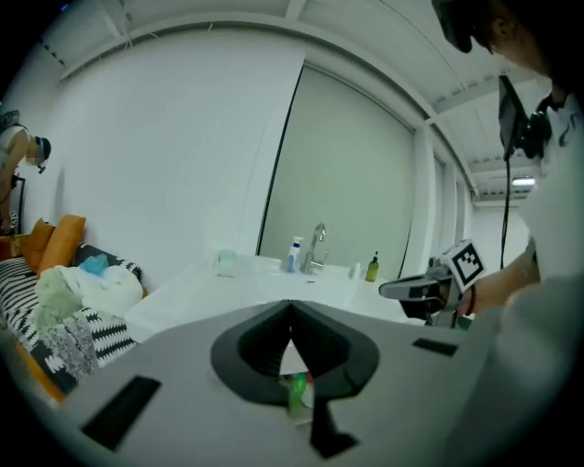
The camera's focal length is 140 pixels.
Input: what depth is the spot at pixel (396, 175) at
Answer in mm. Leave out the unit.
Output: 1120
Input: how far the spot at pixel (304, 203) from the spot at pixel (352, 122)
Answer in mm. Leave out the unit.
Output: 855
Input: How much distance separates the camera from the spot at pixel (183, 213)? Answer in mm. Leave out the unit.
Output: 554
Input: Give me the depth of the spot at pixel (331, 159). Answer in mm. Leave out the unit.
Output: 922
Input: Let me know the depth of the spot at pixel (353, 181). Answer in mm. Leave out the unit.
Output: 991
